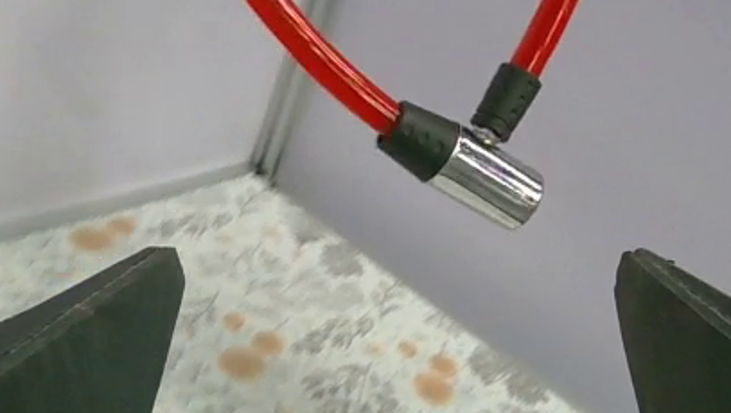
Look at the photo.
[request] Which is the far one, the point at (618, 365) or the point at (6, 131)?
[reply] the point at (618, 365)
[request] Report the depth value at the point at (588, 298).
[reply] 81.9cm
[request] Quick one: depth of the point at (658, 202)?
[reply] 75.4cm
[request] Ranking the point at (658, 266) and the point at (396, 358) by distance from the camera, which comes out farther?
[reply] the point at (396, 358)
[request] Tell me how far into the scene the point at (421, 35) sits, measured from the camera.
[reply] 86.6cm
